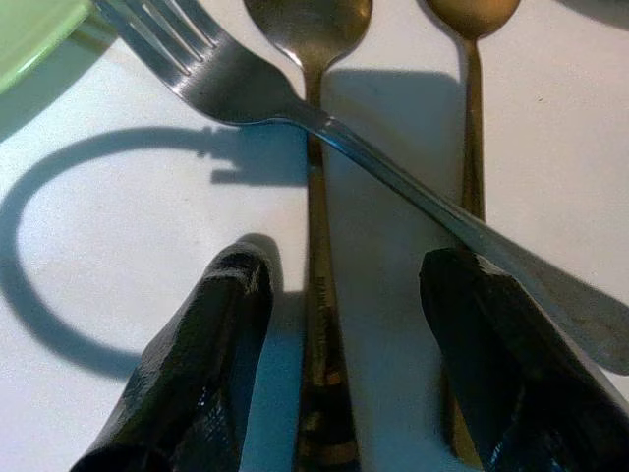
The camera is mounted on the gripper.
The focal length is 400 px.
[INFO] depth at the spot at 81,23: 0.10 m
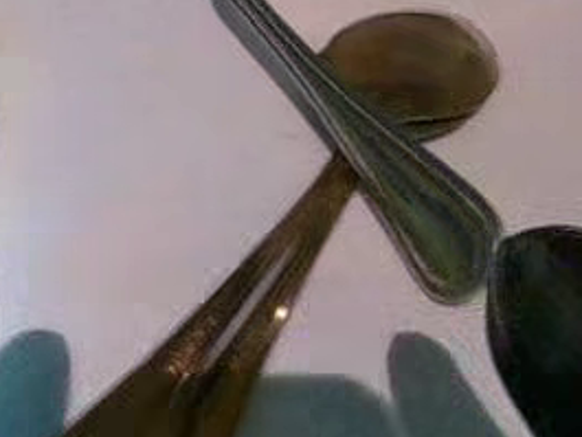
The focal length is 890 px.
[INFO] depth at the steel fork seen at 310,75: 0.21 m
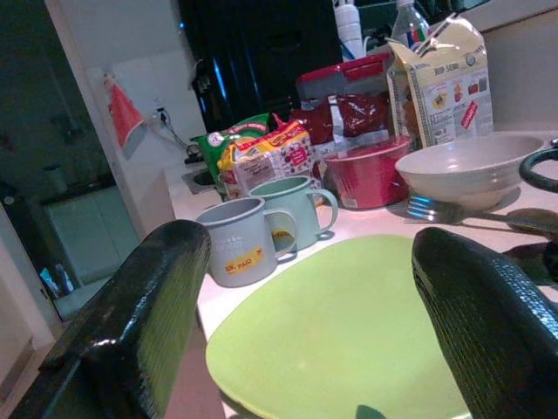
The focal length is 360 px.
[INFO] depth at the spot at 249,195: 0.44 m
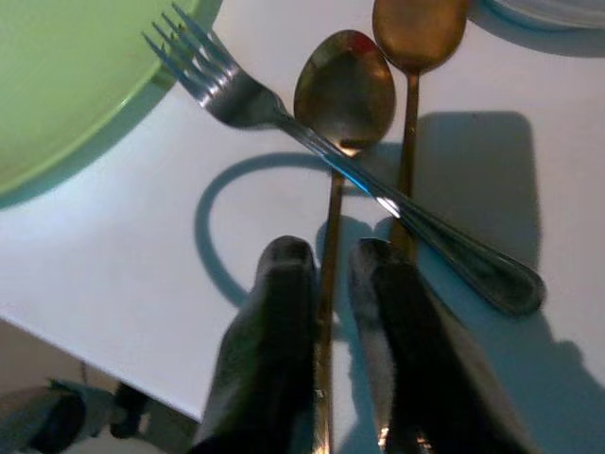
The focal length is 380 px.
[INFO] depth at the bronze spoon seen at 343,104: 0.15 m
